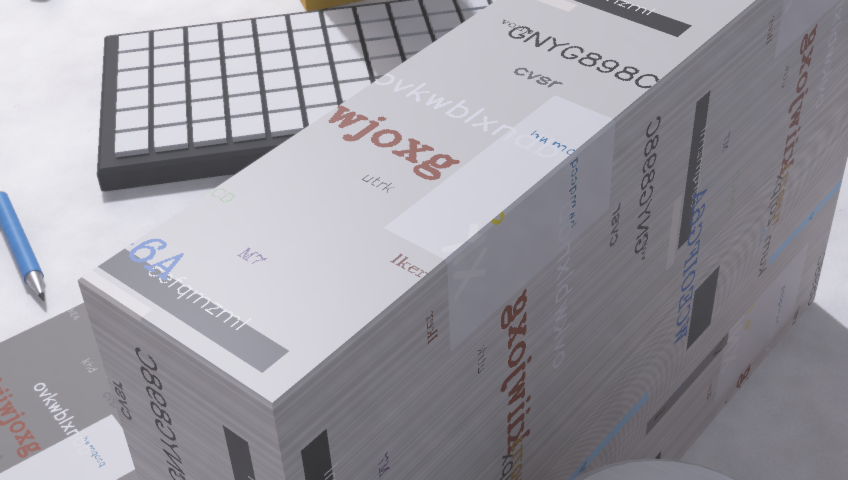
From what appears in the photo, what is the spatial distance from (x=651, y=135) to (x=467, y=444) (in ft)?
0.301

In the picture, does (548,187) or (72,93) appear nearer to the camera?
(548,187)

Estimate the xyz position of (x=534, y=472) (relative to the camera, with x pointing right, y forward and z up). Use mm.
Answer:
(31, 343, -66)

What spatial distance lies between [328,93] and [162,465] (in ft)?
1.183

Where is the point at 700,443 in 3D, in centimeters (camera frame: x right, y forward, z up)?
(10.5, 45.9, -7.7)

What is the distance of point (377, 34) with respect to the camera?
0.662 metres

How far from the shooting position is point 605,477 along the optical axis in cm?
31.2

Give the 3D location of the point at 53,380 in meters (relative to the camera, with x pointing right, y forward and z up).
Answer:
(-0.145, 0.473, -0.055)

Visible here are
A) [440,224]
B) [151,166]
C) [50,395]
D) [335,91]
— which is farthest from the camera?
[335,91]

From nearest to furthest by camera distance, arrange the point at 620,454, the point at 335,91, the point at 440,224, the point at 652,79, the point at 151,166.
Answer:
the point at 440,224, the point at 652,79, the point at 620,454, the point at 151,166, the point at 335,91

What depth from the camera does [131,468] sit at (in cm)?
43.8

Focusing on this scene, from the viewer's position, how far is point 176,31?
0.672 m

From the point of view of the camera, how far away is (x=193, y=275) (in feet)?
0.835

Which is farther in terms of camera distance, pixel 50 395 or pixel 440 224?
pixel 50 395

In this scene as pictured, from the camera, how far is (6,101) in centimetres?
65.6

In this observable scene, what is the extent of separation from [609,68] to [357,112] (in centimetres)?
6.6

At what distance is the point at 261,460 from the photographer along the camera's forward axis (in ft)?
0.795

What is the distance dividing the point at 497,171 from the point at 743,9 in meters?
0.098

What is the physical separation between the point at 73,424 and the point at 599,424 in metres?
0.205

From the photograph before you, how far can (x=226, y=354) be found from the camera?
237 millimetres

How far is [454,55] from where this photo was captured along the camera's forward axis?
0.316 m

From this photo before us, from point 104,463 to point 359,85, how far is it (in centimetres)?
25.8
